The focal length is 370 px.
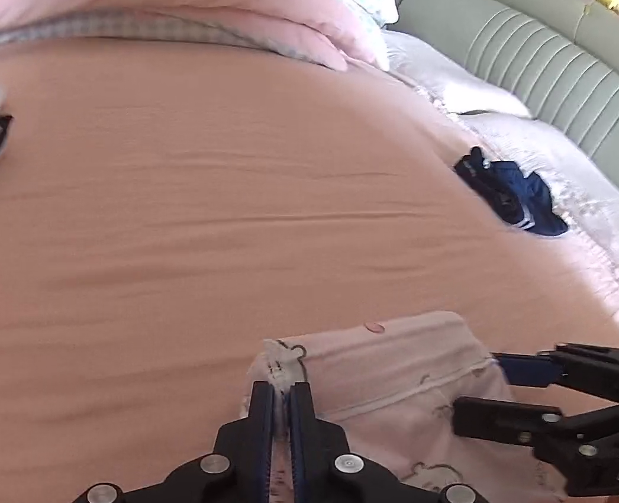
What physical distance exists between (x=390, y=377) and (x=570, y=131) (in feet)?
3.218

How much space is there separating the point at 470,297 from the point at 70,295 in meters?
0.281

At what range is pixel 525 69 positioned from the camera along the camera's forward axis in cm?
82.1

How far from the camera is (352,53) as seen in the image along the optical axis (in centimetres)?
64.0

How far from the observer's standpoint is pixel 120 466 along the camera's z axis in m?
0.120

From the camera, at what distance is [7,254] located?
0.169 m

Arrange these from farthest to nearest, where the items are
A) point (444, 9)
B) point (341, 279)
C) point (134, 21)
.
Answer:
point (444, 9)
point (134, 21)
point (341, 279)

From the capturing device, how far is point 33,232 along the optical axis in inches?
7.36

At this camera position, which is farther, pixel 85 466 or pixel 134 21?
pixel 134 21

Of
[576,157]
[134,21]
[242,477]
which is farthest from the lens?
[576,157]

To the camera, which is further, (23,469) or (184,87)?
(184,87)

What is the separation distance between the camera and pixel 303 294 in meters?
0.222

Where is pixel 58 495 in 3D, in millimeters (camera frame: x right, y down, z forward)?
(-104, 99, 100)

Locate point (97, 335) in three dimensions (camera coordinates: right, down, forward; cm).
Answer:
(-10.6, 4.0, 15.9)

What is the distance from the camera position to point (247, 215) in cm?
25.8

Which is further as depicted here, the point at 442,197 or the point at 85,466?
the point at 442,197

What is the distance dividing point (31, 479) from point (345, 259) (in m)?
0.230

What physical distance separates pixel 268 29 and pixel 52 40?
15.03 inches

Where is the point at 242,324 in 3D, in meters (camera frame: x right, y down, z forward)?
(-0.036, 0.039, 0.192)

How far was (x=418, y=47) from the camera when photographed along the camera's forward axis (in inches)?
37.03

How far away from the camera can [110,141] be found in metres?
0.275

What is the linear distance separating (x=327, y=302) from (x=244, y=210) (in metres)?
0.091

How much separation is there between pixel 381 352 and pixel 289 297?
90 mm
